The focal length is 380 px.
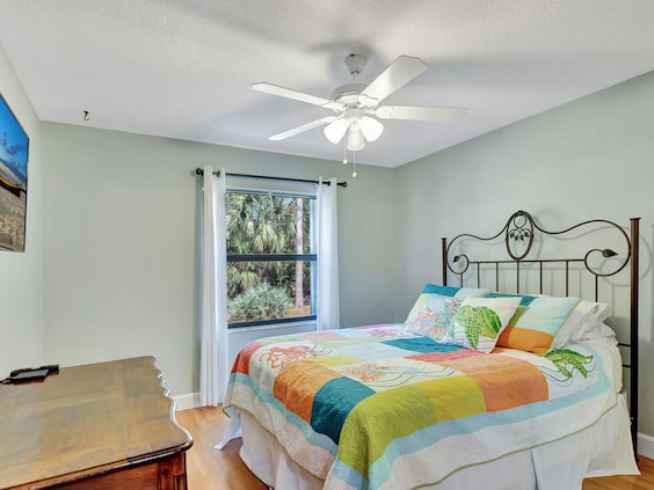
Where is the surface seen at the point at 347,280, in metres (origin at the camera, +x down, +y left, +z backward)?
(0.39, -0.22, -4.12)

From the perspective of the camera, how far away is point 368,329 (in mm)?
3022

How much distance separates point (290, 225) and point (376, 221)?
3.42 feet

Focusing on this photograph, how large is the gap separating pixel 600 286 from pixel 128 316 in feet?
11.6

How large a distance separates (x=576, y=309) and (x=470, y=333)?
676 mm

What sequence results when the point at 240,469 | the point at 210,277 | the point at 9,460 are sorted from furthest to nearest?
the point at 210,277
the point at 240,469
the point at 9,460

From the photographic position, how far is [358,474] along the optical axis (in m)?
1.38

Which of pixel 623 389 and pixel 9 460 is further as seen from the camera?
pixel 623 389

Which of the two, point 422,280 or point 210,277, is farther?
point 422,280

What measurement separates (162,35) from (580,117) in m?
2.73

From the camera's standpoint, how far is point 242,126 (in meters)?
3.06

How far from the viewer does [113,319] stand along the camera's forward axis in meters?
3.02

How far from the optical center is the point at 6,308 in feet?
6.11

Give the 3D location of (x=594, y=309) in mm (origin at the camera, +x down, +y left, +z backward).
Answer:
(407, -1673, -2395)

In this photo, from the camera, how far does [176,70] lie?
2.15 metres

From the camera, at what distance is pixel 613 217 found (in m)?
2.51

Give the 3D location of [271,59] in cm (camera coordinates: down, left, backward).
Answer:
(-102, 30, -206)

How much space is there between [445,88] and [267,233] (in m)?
2.11

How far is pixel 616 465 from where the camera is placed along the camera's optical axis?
85.9 inches

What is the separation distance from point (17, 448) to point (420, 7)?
7.08ft

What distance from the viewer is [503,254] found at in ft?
10.6

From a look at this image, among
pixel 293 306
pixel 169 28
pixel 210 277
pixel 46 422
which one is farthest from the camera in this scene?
pixel 293 306

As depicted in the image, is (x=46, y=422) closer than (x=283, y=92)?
Yes
